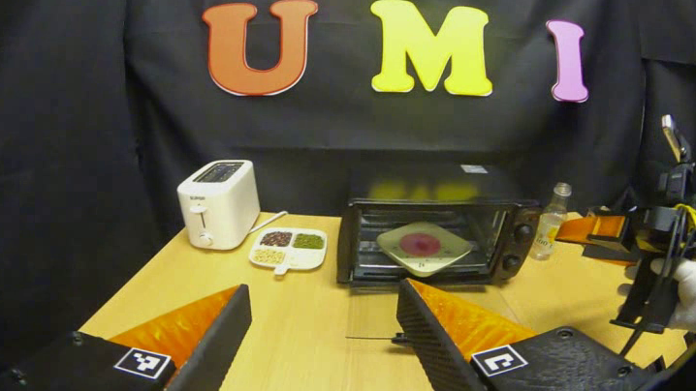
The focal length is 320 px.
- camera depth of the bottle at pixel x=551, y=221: 52.0 cm
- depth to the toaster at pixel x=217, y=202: 53.6 cm
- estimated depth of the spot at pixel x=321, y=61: 68.8 cm
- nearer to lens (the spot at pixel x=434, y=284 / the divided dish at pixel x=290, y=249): the spot at pixel x=434, y=284
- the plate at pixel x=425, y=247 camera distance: 52.5 cm
